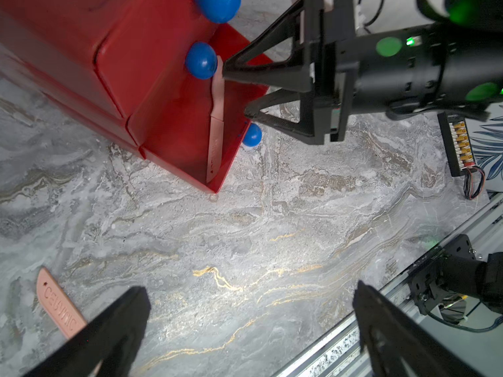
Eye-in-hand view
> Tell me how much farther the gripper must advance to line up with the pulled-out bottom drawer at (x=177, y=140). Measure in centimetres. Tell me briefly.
It's 22.5cm.
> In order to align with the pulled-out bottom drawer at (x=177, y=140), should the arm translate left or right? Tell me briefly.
Left, I think.
